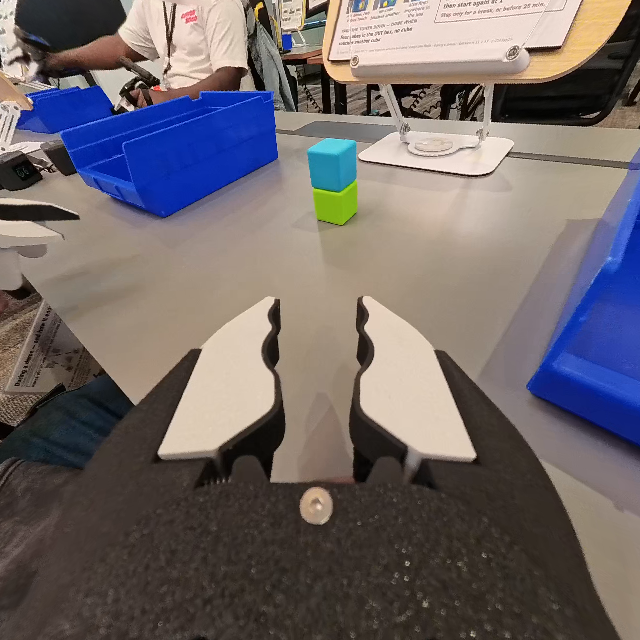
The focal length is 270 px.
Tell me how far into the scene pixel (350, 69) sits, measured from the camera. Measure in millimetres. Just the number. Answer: 387
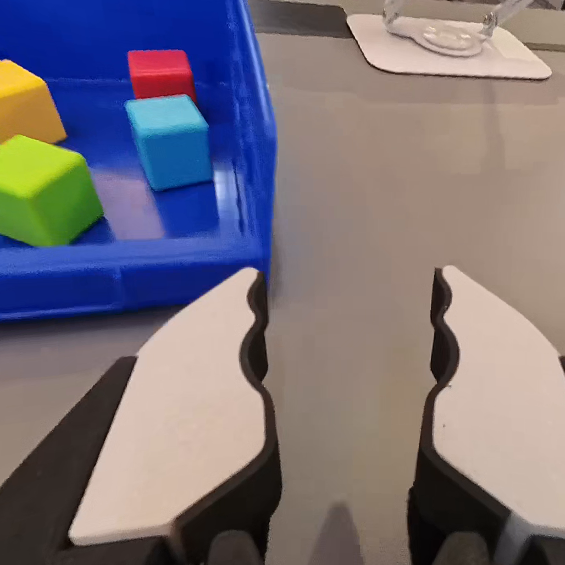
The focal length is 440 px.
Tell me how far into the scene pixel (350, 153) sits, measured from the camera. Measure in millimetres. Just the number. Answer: 361
